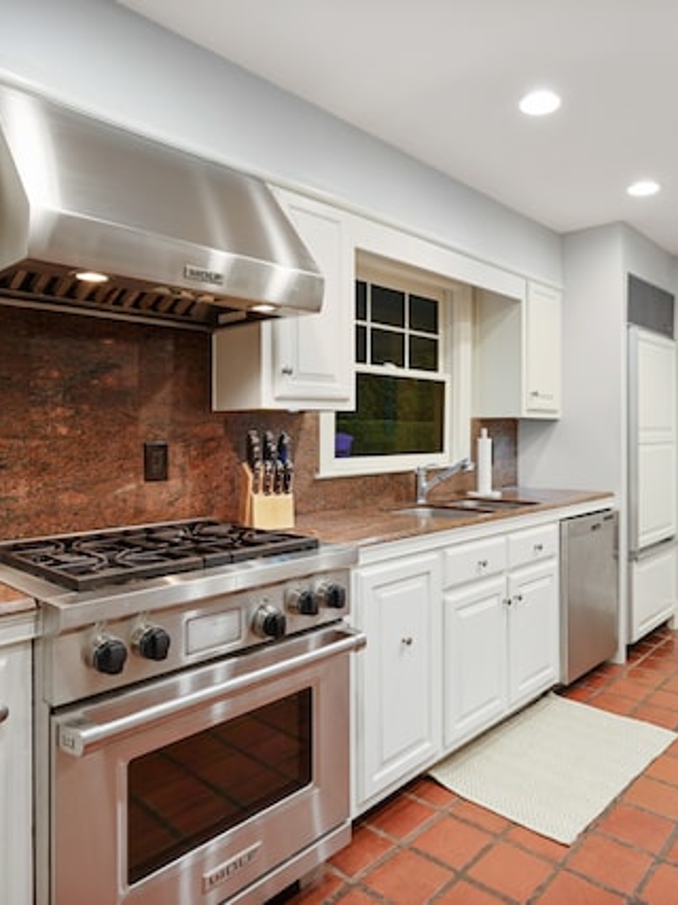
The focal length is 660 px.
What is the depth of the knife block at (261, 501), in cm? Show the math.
Opposite edges: (273, 461), (273, 530)
Real size ≈ 24.2 cm
Size in the image = 530 − 461 = 69 px
Distance = focal length × real size / size in the image = 660 × 24.2 / 69 = 231.5 cm
